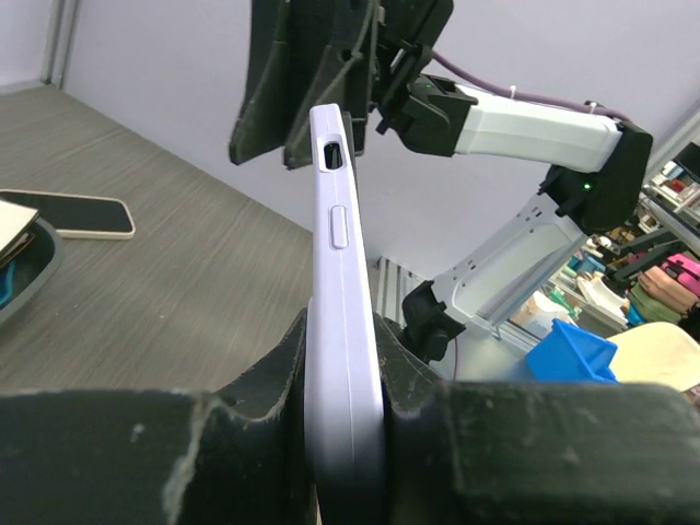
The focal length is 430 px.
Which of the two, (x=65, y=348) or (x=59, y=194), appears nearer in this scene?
(x=65, y=348)

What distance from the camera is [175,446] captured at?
0.031m

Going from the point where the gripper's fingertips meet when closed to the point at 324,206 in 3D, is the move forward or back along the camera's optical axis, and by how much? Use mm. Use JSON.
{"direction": "back", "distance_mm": 35}

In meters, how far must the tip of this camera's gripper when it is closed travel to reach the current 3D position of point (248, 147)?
0.156

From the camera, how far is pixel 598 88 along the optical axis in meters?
0.714

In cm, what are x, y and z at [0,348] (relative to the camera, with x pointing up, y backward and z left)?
(-7.8, -39.7, 32.8)

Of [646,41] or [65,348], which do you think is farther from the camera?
[646,41]

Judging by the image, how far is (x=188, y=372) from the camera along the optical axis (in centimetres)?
48.1

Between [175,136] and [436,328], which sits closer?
[436,328]

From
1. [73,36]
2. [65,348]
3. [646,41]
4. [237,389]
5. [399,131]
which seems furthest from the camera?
[73,36]

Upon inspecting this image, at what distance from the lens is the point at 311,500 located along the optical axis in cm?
8.9

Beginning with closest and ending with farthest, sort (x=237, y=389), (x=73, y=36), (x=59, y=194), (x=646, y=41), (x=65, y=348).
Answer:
(x=237, y=389) < (x=65, y=348) < (x=59, y=194) < (x=646, y=41) < (x=73, y=36)

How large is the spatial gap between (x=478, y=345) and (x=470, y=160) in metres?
0.365

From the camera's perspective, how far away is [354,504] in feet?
0.229

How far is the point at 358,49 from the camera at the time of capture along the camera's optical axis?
0.263 metres

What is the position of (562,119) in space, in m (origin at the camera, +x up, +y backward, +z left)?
(0.144, -0.422, -0.210)

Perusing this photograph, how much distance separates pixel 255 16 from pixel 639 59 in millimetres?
693

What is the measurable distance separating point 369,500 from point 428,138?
1.191 ft

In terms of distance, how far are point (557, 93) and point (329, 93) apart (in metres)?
0.620

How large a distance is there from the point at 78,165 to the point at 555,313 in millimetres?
1006

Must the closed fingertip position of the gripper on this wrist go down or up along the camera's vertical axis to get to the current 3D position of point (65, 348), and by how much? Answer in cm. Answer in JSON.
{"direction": "down", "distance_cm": 6.6}

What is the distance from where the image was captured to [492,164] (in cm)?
81.0

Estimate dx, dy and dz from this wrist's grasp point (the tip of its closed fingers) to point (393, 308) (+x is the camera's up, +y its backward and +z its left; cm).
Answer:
(-6.4, -65.7, -8.2)

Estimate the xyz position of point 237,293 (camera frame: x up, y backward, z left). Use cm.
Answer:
(-4.1, -61.8, 16.3)

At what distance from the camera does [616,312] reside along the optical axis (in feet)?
4.550

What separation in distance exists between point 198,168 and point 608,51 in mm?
737

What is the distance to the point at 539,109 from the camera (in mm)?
416
